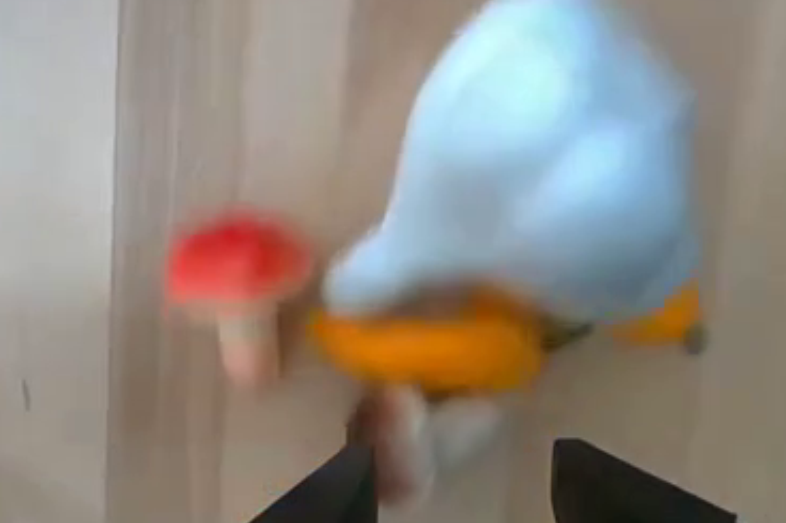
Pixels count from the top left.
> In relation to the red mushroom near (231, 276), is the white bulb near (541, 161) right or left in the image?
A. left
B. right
B
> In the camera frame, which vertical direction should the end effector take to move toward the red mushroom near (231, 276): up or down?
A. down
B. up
B
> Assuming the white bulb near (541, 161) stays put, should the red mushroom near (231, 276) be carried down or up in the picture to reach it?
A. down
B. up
B
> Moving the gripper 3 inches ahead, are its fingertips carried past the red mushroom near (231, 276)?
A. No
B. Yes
B
